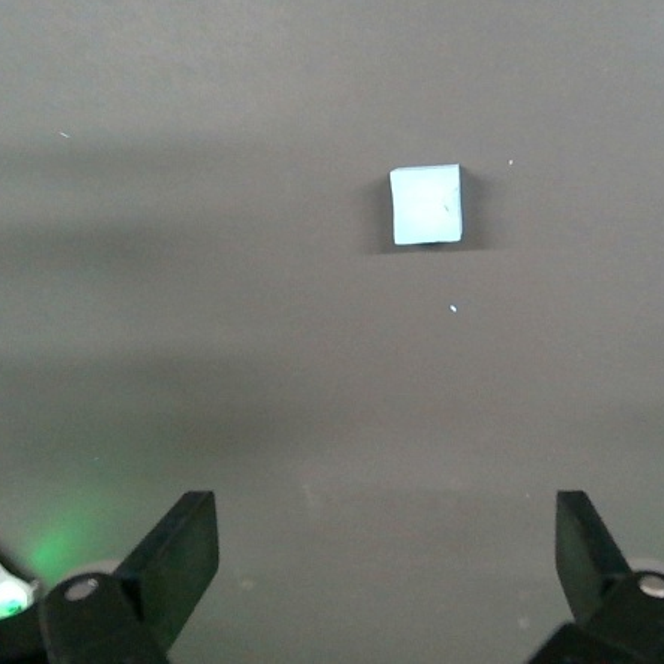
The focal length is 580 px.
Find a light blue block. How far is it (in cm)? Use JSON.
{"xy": [428, 211], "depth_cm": 48.9}
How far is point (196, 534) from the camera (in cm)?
13.9
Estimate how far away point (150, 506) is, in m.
0.66
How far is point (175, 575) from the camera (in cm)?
12.6
